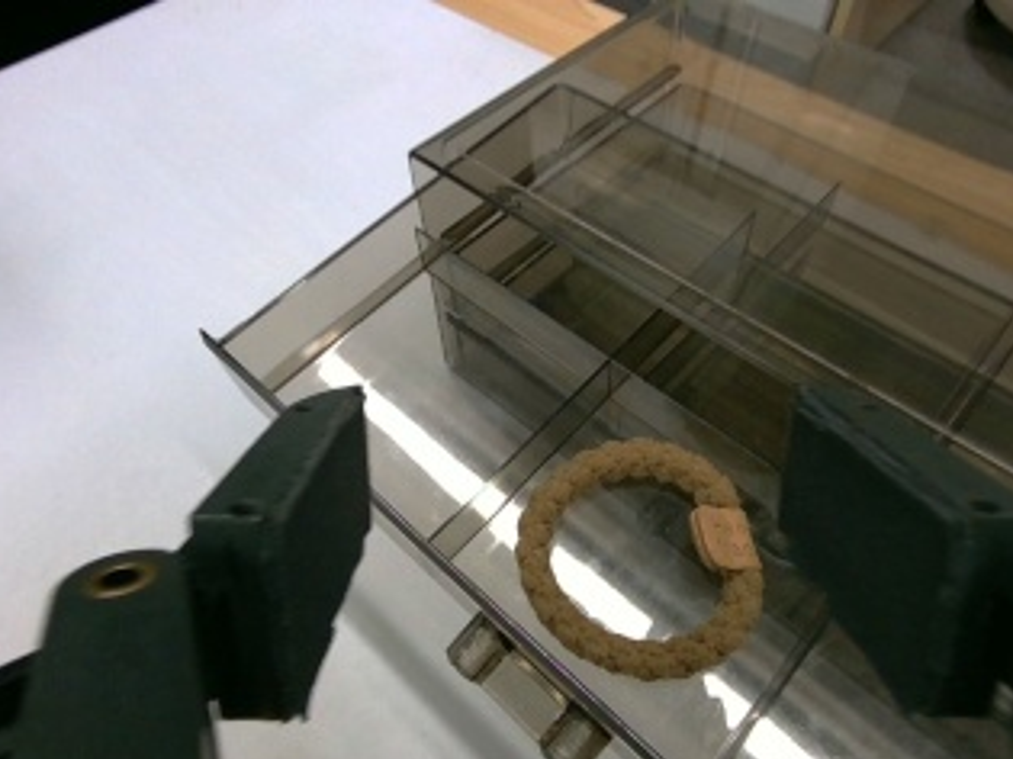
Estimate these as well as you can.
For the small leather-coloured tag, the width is 1.2 centimeters.
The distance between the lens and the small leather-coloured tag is 15.2 centimeters.
